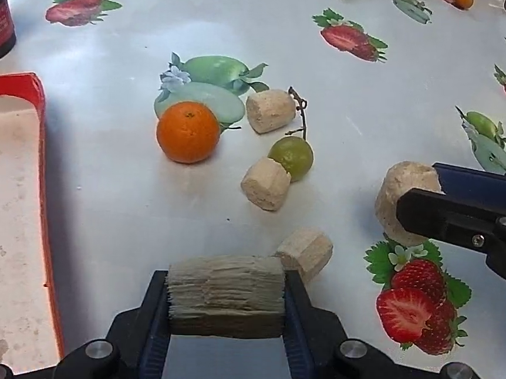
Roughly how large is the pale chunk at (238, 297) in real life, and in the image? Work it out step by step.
Real span ~ 3.6 cm
Edge pixels: (169, 297), (282, 297)
Span in pixels = 282 - 169 = 113 px
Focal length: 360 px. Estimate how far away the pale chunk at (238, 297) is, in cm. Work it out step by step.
Depth = focal length * real span / span in pixels = 360 * 3.6 / 113 = 11.5 cm
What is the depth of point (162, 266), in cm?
17.9
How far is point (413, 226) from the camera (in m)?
0.14
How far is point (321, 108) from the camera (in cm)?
25.8
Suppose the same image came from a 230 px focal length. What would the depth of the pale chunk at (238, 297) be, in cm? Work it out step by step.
Depth = focal length * real span / span in pixels = 230 * 3.6 / 113 = 7.3 cm
